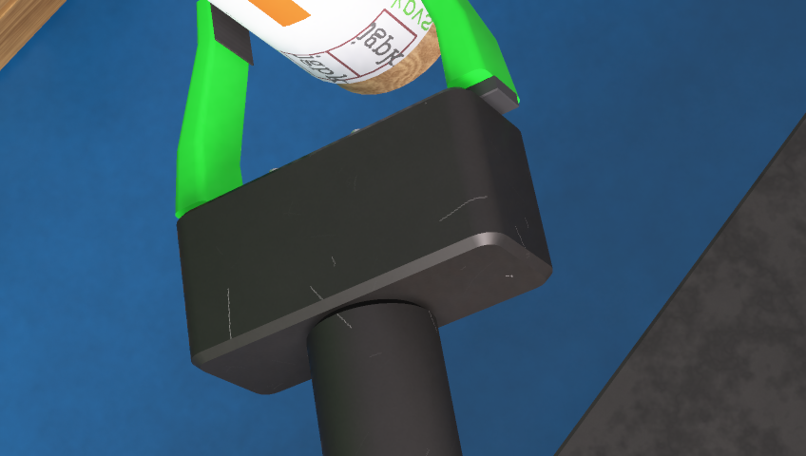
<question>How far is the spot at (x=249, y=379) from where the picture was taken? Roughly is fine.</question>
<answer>~2 feet</answer>
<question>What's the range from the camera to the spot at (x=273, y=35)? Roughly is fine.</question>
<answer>~2 feet</answer>
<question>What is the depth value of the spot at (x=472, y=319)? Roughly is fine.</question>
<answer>~5 feet</answer>
